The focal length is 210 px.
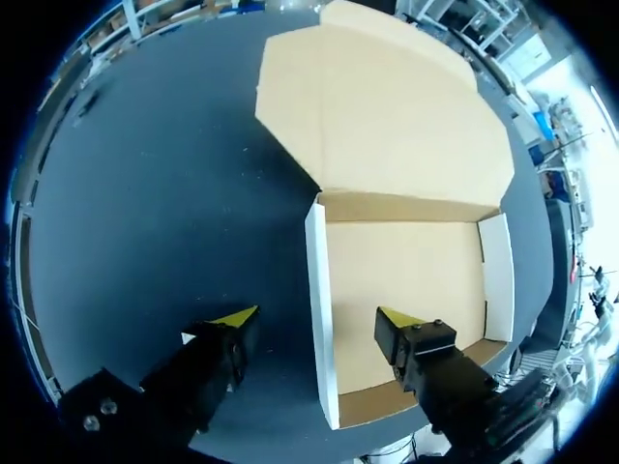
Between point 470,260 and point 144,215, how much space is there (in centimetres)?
30.8

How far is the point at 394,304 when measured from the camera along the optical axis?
0.148 m

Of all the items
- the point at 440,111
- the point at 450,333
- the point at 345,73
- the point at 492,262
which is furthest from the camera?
the point at 492,262

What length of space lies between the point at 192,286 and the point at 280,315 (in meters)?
0.065

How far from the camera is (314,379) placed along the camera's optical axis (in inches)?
4.97

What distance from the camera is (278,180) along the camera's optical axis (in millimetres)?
143

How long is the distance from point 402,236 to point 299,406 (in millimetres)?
164

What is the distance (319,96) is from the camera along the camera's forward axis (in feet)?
0.314

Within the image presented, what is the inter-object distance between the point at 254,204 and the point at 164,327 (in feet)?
0.390

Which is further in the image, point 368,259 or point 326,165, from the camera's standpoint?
point 368,259

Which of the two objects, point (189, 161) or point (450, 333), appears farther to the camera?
point (189, 161)

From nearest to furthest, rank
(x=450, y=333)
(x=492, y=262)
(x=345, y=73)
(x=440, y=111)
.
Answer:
(x=450, y=333), (x=345, y=73), (x=440, y=111), (x=492, y=262)

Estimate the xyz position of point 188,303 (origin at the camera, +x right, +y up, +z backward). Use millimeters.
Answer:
(-93, -45, -118)

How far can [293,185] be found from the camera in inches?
5.69

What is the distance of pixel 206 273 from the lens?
0.124m

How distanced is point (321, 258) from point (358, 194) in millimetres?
42

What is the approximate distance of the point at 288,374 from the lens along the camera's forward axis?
0.124 metres

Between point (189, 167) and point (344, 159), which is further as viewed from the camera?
point (189, 167)

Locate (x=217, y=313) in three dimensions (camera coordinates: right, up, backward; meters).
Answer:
(-0.070, -0.051, -0.121)

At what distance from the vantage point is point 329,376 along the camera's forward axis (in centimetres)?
9.6

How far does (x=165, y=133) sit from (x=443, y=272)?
0.289 metres

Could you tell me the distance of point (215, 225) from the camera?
130mm

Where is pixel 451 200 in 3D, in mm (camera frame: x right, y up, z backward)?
(101, 30, -130)
